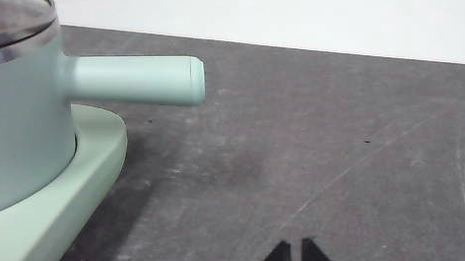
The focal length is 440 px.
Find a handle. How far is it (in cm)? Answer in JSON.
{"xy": [142, 79], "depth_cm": 26.7}
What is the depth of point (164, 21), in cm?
71.9
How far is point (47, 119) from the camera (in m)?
0.26
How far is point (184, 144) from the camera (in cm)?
43.2
